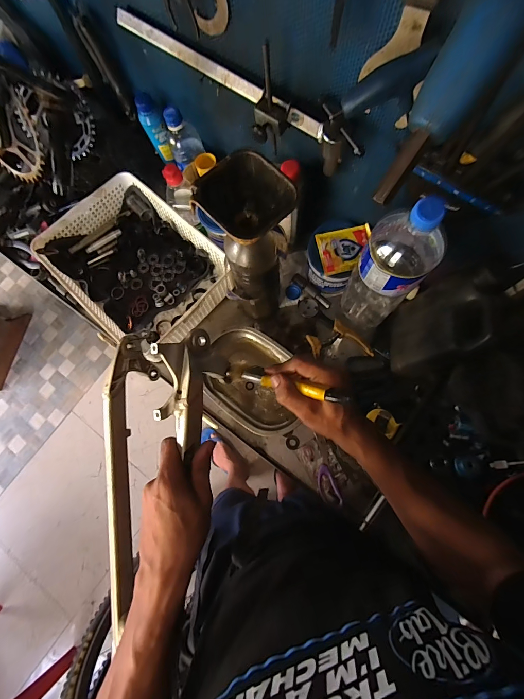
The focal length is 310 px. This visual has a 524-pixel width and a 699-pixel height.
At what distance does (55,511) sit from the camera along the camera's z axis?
4.384 ft

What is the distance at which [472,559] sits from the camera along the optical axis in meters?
0.338

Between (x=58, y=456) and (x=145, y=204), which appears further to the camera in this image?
(x=58, y=456)

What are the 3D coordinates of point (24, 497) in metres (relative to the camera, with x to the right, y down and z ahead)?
(-1.056, 0.660, 1.385)

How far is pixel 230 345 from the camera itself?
0.600 metres

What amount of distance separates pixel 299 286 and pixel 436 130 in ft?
1.559

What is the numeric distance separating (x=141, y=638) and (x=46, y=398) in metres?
1.494

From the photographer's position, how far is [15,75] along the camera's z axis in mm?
387

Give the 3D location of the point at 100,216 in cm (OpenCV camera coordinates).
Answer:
(-33.7, -27.6, 64.6)

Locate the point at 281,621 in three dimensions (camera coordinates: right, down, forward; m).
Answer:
(0.017, 0.245, 0.280)

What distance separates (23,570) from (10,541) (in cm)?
13.4

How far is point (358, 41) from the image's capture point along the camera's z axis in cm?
33.0

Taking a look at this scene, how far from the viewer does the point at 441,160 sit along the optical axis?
0.329 metres

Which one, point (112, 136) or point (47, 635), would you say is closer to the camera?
point (112, 136)

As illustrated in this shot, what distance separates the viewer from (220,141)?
1.937ft

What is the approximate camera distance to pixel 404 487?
1.196 feet

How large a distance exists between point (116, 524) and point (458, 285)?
58.7 cm

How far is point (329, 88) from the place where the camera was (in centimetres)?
38.0

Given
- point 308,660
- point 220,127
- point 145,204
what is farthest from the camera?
point 145,204

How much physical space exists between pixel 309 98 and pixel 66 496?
1645mm

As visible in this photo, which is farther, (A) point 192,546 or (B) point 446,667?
(A) point 192,546

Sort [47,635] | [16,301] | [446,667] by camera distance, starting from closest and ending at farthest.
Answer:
[446,667]
[47,635]
[16,301]

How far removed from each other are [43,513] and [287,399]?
5.042 feet
